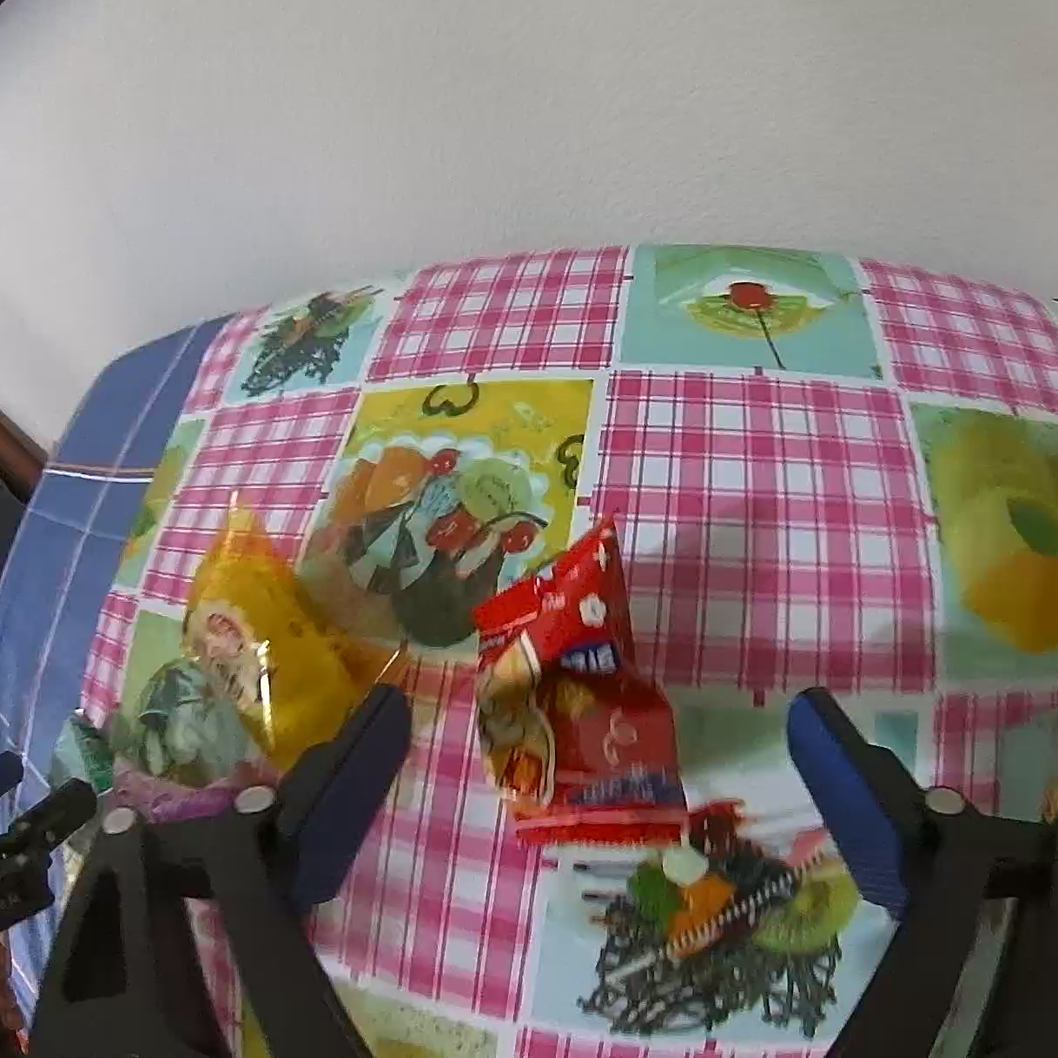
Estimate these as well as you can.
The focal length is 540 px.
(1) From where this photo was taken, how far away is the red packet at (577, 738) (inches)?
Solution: About 4.7in
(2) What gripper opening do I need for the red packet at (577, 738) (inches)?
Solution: About 1.7in
